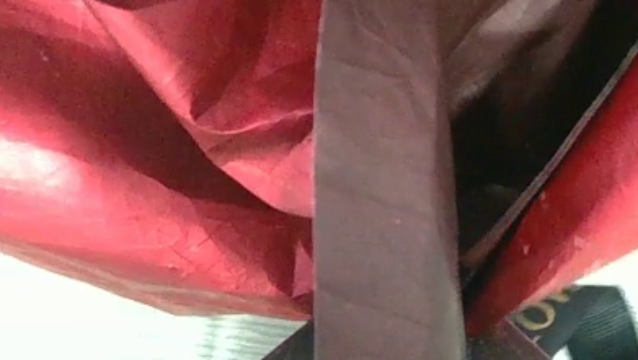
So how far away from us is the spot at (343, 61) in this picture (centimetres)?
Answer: 8 cm or so.
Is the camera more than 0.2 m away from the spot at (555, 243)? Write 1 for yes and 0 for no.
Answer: 0
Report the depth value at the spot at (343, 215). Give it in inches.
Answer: It's 3 in away.
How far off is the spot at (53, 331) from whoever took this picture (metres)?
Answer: 0.27 m, roughly.
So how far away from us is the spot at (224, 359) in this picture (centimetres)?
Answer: Roughly 27 cm from the viewpoint.
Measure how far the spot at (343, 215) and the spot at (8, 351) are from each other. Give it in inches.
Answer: That's roughly 9 in.
